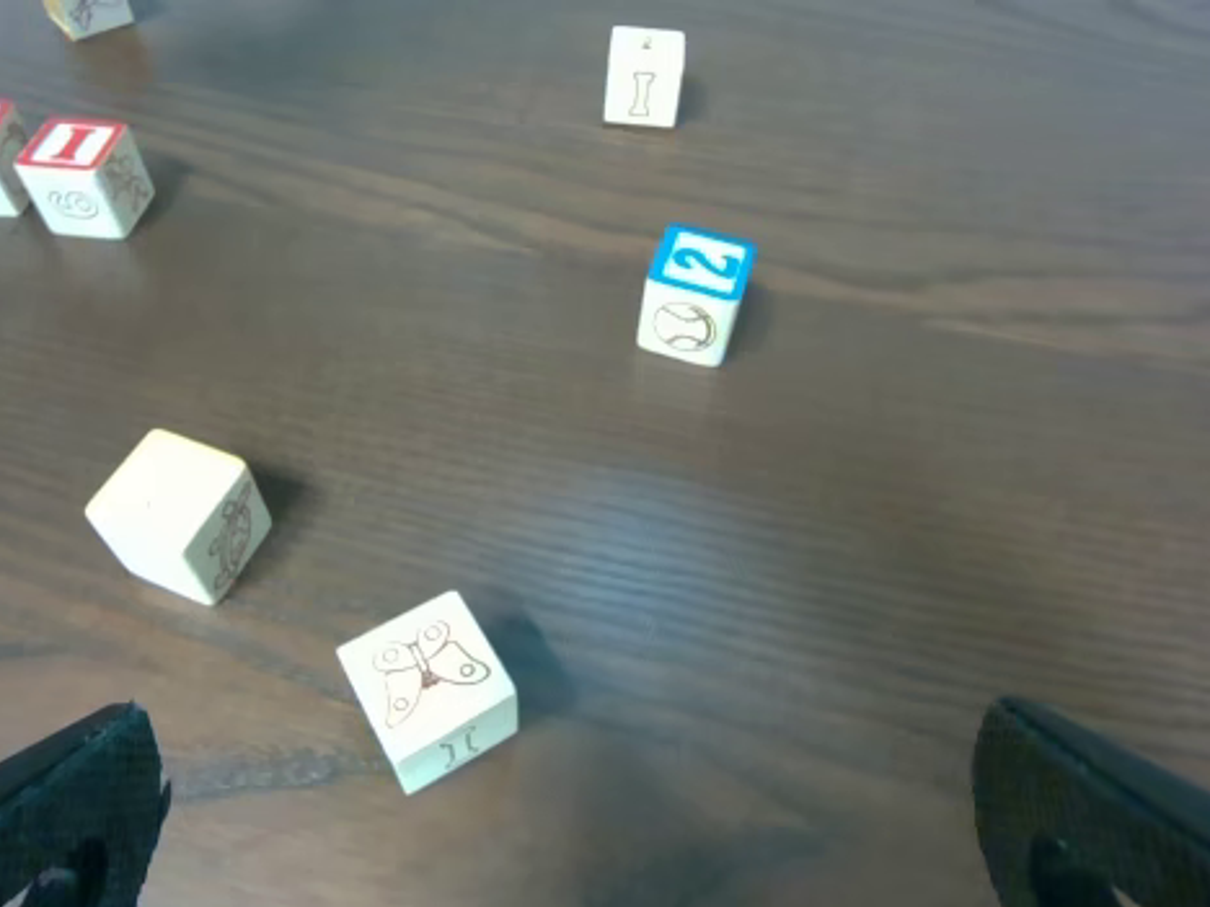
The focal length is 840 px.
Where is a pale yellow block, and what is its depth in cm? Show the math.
Pixel: (179, 512)
Endpoints: (119, 465), (247, 561)
Apparent size = sqrt((247 - 119)**2 + (561 - 465)**2) = 160 px
Physical size ~ 4.0 cm
Depth = focal length * physical size / apparent size = 840 * 4.0 / 160 = 21.0 cm
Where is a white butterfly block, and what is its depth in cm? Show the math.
Pixel: (425, 686)
Endpoints: (397, 618), (469, 758)
Apparent size = sqrt((469 - 397)**2 + (758 - 618)**2) = 157 px
Physical size ~ 3.7 cm
Depth = focal length * physical size / apparent size = 840 * 3.7 / 157 = 19.8 cm
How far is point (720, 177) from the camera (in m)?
0.34
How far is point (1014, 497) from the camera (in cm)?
24.9
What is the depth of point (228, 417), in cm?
25.9
